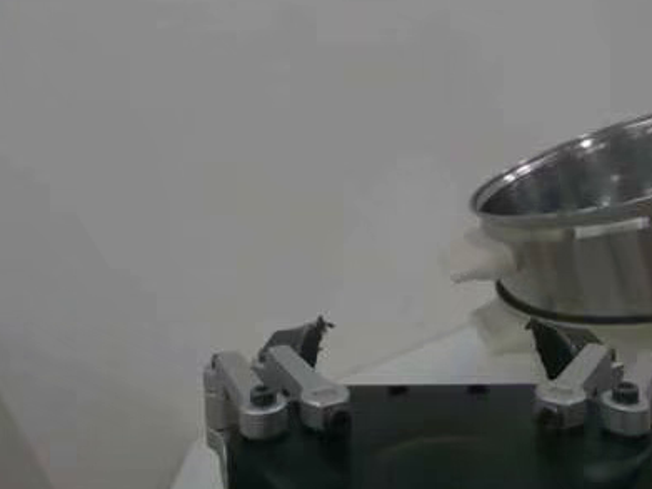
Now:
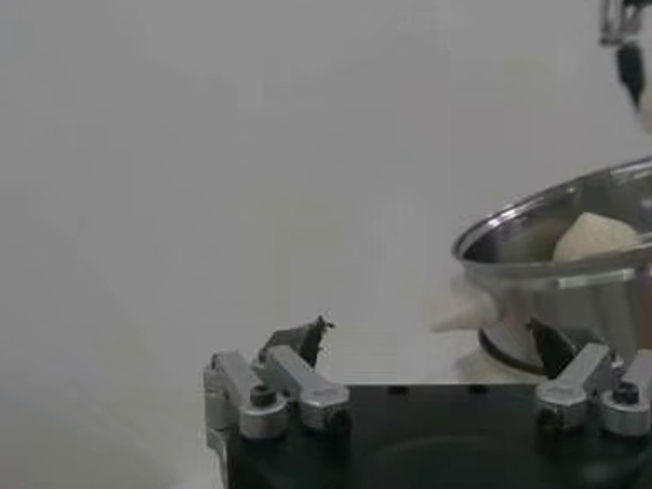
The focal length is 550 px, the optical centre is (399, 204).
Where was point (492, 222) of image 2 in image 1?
[508, 177]
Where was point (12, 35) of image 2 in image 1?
[24, 0]
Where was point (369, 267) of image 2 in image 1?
[383, 225]
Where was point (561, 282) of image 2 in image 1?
[576, 232]
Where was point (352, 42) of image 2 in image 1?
[363, 0]
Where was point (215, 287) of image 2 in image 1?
[235, 247]
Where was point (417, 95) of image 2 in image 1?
[429, 53]
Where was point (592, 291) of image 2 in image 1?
[607, 240]
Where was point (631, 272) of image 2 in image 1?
[644, 221]
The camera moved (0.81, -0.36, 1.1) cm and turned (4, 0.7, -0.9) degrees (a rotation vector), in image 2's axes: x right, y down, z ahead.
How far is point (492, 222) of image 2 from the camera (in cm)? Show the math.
Match in image 1: (508, 177)
Lens distortion: small
With the camera's turn undone = (508, 177) rotated by (-4, -0.7, 0.9) degrees = (501, 217)
Parallax in x = 501 - 492 = 9 px, too small to triangulate
Depth ≈ 48.0 cm
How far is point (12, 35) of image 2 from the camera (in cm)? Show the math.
Match in image 1: (24, 0)
Lens distortion: small
With the camera's turn undone = (24, 0) rotated by (-4, -0.7, 0.9) degrees = (26, 35)
Parallax in x = 26 - 12 = 14 px
Pixels from centre = 26 - 399 = -373 px
Depth = (focal length * move right - pixels from centre * move ahead) / parallax = (550 * 0.81 - (-373) * 1.1) / 14 = (445.5 - (-410.3)) / 14 = 855.8 / 14 = 61.1 cm
